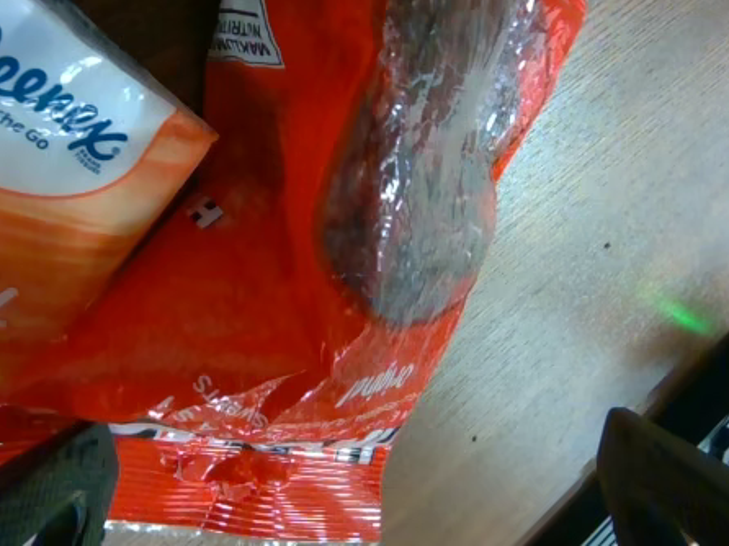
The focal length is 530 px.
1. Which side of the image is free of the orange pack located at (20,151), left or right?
right
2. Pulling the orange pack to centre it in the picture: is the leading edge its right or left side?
right
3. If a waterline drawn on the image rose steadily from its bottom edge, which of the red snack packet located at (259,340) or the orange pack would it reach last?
the orange pack
